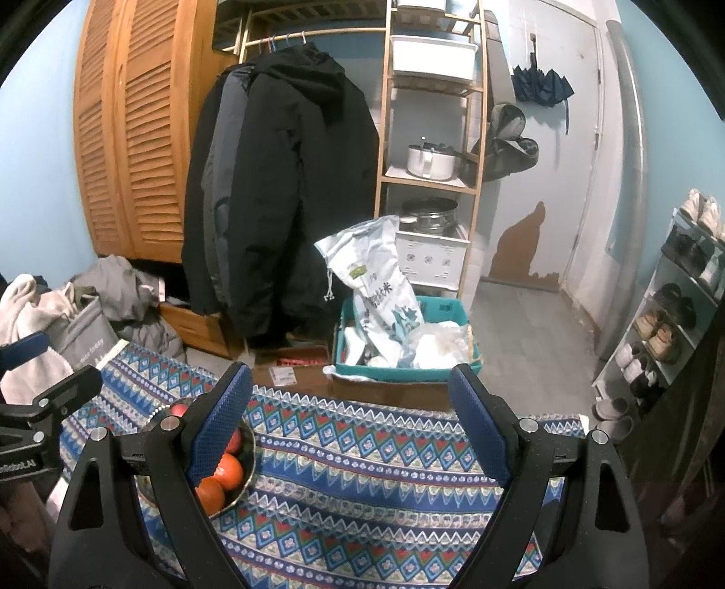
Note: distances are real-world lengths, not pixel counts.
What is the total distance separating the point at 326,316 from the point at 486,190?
786 mm

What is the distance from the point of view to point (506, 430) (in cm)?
6.7

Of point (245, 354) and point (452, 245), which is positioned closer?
point (452, 245)

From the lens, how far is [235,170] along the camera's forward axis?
55.6 cm

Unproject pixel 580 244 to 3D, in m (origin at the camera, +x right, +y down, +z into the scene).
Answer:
(1.481, -0.315, 1.333)

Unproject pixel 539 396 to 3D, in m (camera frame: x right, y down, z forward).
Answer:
(0.782, 0.427, 0.904)

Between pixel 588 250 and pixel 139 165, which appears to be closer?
pixel 139 165

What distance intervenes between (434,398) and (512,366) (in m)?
0.642

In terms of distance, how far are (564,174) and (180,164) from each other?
186.4cm

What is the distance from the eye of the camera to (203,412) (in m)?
0.074

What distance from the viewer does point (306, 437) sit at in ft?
1.381

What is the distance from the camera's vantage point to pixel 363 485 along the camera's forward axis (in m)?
0.369

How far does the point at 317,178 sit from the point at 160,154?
51.1 centimetres

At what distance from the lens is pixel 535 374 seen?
3.289ft

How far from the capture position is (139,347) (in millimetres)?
559

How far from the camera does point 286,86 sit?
51.7 cm

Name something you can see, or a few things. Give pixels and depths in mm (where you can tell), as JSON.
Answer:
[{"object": "shoe rack", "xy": [679, 317]}, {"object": "bowl", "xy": [248, 458], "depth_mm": 366}]

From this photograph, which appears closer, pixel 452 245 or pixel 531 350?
pixel 452 245
